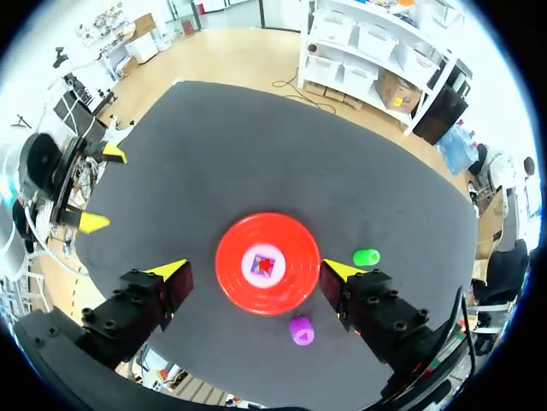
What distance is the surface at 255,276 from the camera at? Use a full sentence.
The camera is separated from the surface at 255,276 by 258 millimeters.
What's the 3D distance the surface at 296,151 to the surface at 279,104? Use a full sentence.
The actual distance between the surface at 296,151 and the surface at 279,104 is close to 147 millimeters.
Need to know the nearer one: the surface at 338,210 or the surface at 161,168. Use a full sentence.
From the camera's viewpoint, the closer of the surface at 338,210 and the surface at 161,168 is the surface at 338,210.
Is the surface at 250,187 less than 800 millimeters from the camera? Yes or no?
Yes.
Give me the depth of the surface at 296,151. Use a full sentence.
From the viewpoint of this photo, the surface at 296,151 is 352 millimeters away.
